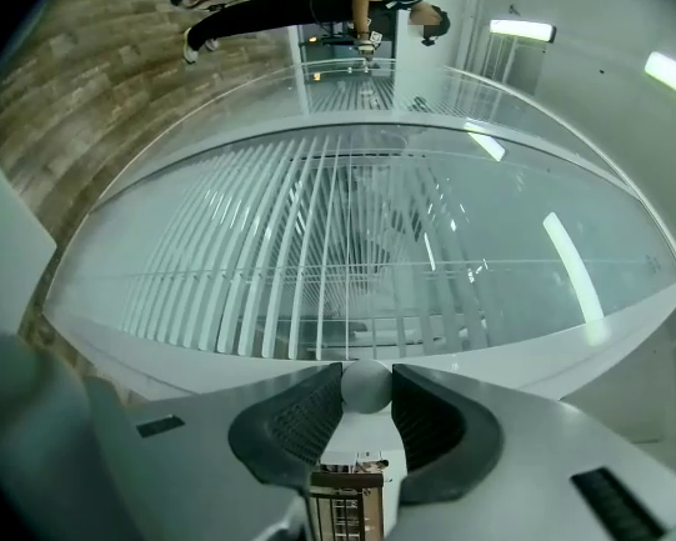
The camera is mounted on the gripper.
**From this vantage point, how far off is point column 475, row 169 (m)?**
From the lens, point column 475, row 169 is about 0.224 m away.

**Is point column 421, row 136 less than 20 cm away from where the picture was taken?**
no

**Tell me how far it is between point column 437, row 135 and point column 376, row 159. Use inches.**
The real-world distance between point column 437, row 135 and point column 376, row 159 is approximately 5.9 in.

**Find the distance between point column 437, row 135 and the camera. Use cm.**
Point column 437, row 135 has a depth from the camera of 27.2 cm.

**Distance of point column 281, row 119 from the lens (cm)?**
Point column 281, row 119 appears at a camera distance of 34.8 cm.

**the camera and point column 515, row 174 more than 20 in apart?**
no

